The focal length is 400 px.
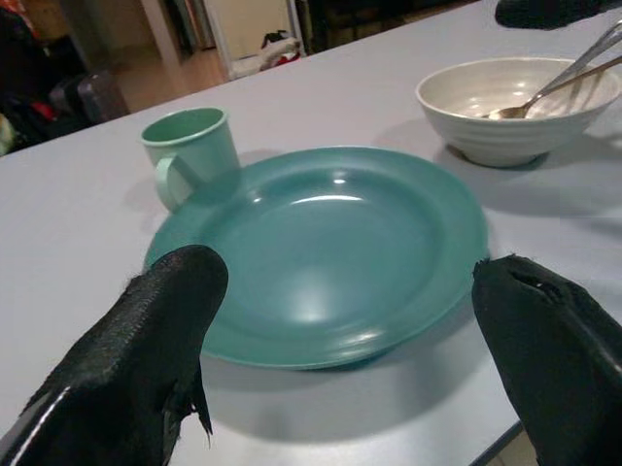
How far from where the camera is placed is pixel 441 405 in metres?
0.188

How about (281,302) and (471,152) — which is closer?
(281,302)

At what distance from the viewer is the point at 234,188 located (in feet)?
1.068

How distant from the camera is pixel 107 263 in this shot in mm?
316

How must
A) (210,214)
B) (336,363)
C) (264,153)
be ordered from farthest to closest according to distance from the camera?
(264,153) > (210,214) > (336,363)

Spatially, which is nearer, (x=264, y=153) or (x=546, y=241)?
(x=546, y=241)

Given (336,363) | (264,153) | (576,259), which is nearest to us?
(336,363)

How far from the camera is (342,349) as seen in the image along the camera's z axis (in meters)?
0.201

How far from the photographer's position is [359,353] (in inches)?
7.65

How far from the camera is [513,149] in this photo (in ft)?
0.984

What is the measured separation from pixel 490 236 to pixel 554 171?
101mm

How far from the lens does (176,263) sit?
8.3cm

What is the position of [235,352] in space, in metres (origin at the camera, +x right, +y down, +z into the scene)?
(-0.040, 0.060, 0.200)

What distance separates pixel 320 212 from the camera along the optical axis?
316 millimetres

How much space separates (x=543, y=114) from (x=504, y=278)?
0.321 m

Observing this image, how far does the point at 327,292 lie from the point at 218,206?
0.404 ft

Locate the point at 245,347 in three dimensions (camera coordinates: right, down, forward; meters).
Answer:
(-0.037, 0.060, 0.208)

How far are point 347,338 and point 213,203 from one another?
164 millimetres

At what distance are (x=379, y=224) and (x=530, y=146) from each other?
0.128m

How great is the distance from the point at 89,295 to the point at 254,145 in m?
0.234

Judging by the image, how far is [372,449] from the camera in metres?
0.177

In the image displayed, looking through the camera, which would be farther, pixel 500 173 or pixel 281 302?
pixel 500 173

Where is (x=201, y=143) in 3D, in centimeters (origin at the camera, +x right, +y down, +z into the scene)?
(-8.7, -7.0, 30.4)
